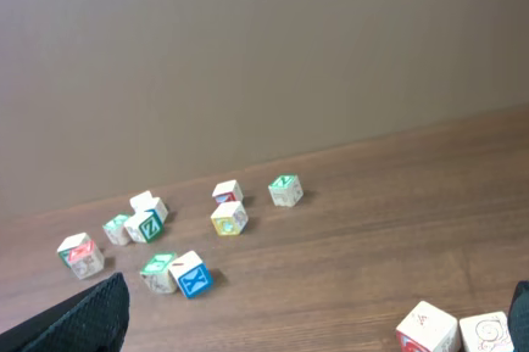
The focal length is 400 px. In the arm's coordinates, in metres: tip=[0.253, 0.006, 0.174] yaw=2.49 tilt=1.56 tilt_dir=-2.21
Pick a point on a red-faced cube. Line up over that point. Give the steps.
Red-faced cube: pixel (427, 330)
Spot straight below the gripper: below the picture
Gap right in the picture ≈ 0.030 m
Gap up in the picture ≈ 0.115 m
Picture right, in the arm's axes = (cos(yaw), sin(yaw)) = (cos(2.49), sin(2.49)) = (-0.795, 0.606)
Picture up, in the arm's axes = (-sin(yaw), cos(yaw)) = (-0.606, -0.795)
Move = gap right × picture right + gap up × picture up = 0.030 × (-0.795, 0.606) + 0.115 × (-0.606, -0.795) = (-0.094, -0.073) m
Goal = tip + move = (0.253, 0.006) + (-0.094, -0.073) = (0.159, -0.067) m
Distance to move = √((-0.094)² + (-0.073)²) = 0.119 m
Lined up already (within 0.02 m)? 0.119 ≥ 0.02, so no
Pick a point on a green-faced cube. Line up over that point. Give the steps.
Green-faced cube: pixel (287, 191)
Spot straight below the gripper: below the picture
Gap right in the picture ≈ -0.091 m
Gap up in the picture ≈ 0.360 m
Picture right, in the arm's axes = (cos(yaw), sin(yaw)) = (cos(2.49), sin(2.49)) = (-0.795, 0.606)
Picture up, in the arm's axes = (-sin(yaw), cos(yaw)) = (-0.606, -0.795)
Move = gap right × picture right + gap up × picture up = -0.091 × (-0.795, 0.606) + 0.360 × (-0.606, -0.795) = (-0.146, -0.341) m
Goal = tip + move = (0.253, 0.006) + (-0.146, -0.341) = (0.107, -0.335) m
Distance to move = √((-0.146)² + (-0.341)²) = 0.371 m
Lined up already (within 0.02 m)? 0.371 ≥ 0.02, so no
